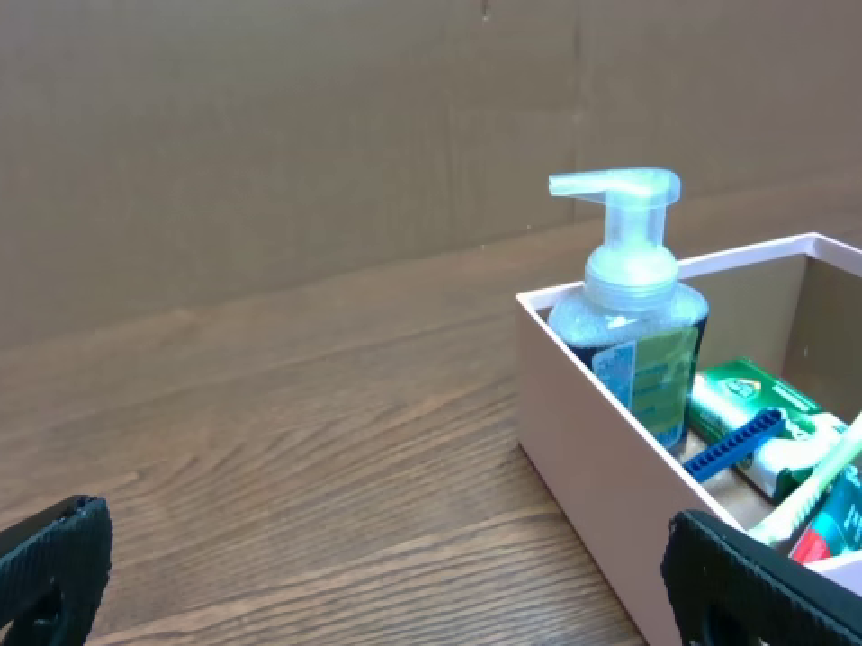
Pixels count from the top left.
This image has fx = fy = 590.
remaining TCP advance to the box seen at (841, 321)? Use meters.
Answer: About 0.227 meters
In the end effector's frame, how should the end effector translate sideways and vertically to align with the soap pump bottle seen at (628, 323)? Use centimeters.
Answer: Right by 11.7 centimeters and down by 4.9 centimeters
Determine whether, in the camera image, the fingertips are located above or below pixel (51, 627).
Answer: Above
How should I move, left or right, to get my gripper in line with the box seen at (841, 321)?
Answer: Right
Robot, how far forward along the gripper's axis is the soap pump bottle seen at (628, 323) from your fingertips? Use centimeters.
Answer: About 18.0 centimeters
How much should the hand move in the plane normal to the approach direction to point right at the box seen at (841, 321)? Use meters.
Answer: Right by 0.260 meters and down by 0.071 meters
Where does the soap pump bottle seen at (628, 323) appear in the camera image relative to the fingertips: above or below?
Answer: Above
